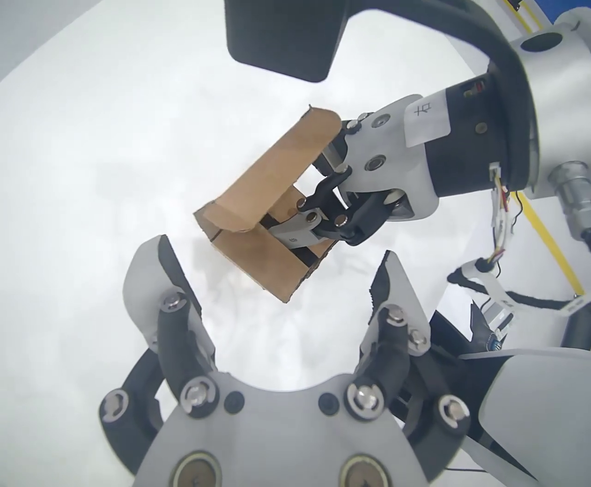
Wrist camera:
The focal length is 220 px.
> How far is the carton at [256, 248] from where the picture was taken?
0.160 meters.
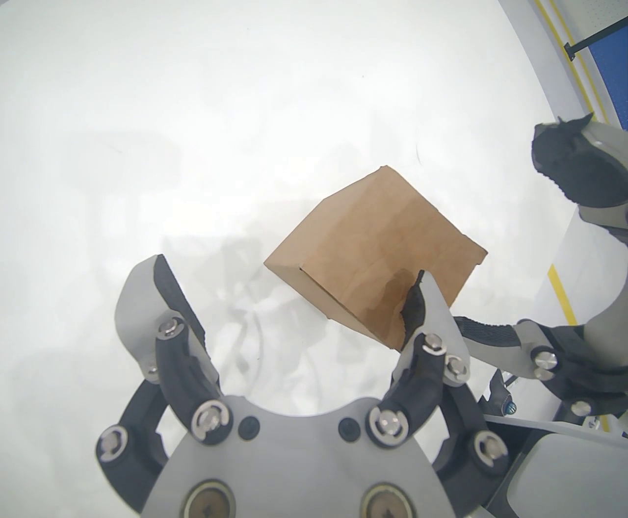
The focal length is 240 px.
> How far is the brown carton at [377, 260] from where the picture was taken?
0.124 meters.
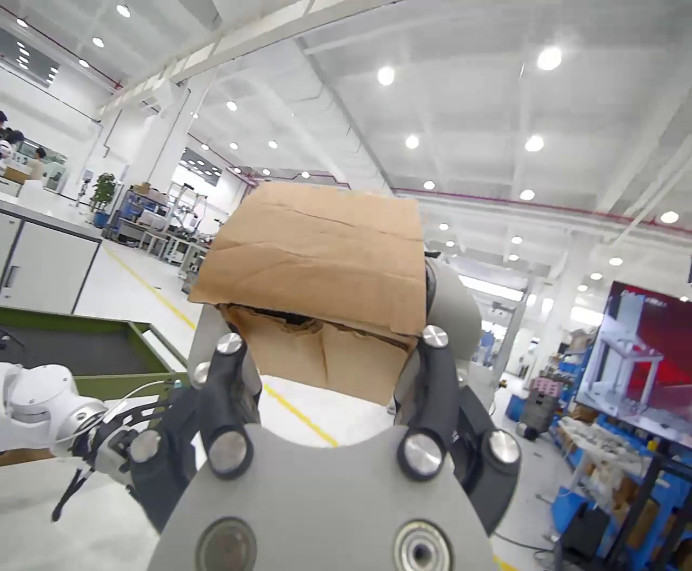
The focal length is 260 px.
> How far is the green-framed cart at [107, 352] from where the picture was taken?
0.646 meters.
